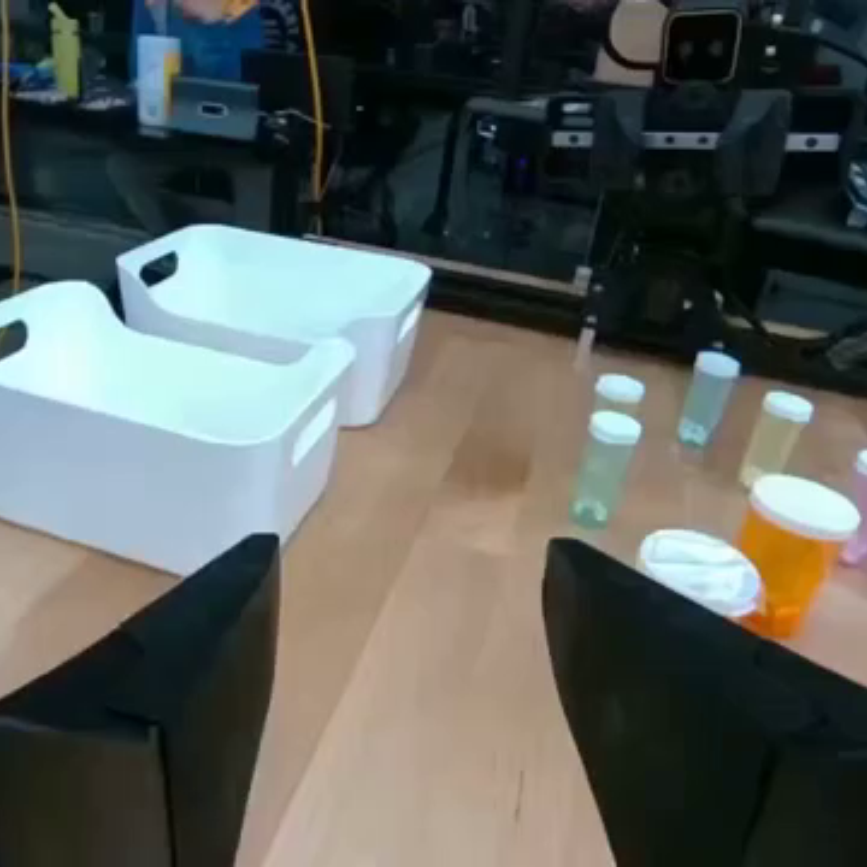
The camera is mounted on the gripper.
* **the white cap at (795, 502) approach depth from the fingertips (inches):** 9
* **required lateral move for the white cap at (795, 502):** right
